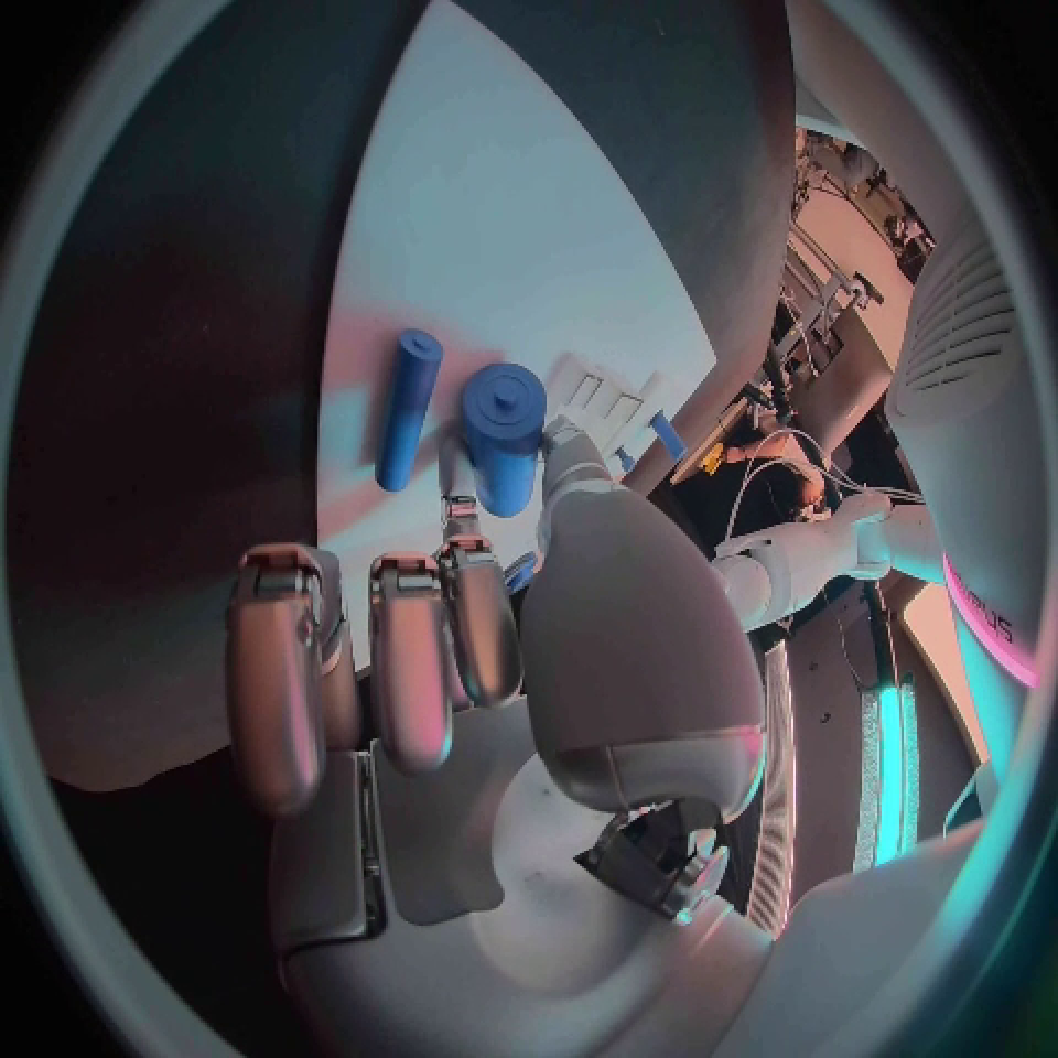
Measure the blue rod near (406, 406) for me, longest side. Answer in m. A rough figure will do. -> Estimated 0.05 meters.
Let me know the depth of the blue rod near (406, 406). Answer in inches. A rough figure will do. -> 3 inches.
